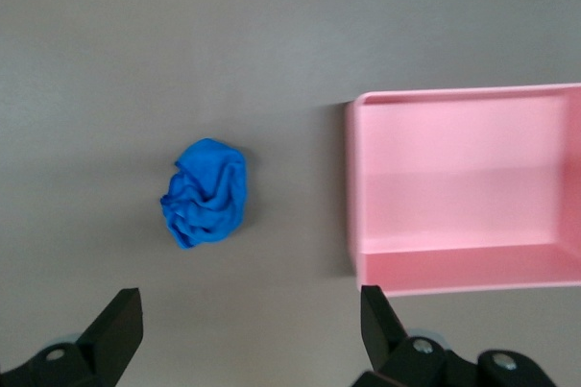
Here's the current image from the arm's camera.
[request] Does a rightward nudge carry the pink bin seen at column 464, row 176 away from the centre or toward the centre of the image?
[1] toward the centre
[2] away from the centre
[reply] [2] away from the centre
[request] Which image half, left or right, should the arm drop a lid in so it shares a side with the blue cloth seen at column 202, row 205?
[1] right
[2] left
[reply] [2] left
